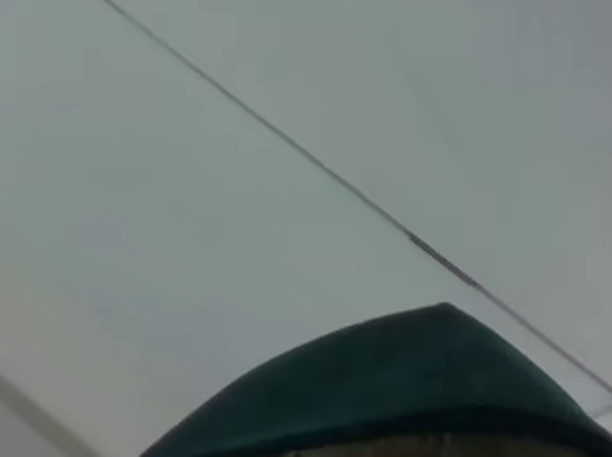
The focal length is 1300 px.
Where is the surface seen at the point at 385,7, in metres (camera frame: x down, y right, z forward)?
(-0.100, 0.036, 0.584)

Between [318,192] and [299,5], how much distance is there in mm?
136

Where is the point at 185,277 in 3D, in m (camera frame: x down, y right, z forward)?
(0.034, -0.081, 0.879)

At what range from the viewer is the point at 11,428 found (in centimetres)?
135.0

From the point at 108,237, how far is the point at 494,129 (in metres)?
0.370

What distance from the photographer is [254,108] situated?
0.688m

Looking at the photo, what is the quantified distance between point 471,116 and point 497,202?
0.057m

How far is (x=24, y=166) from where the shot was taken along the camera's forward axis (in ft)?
2.896

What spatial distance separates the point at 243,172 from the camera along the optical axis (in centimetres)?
74.3

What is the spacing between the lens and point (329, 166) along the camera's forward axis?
0.694m

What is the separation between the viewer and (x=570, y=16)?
21.04 inches

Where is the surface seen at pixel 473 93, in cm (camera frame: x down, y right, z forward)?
(-6.2, 7.7, 59.7)

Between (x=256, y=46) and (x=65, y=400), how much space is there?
2.216 ft

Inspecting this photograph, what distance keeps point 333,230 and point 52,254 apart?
0.318 metres

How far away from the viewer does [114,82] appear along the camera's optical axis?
2.430ft

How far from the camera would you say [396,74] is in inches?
24.11

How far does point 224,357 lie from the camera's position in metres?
0.944
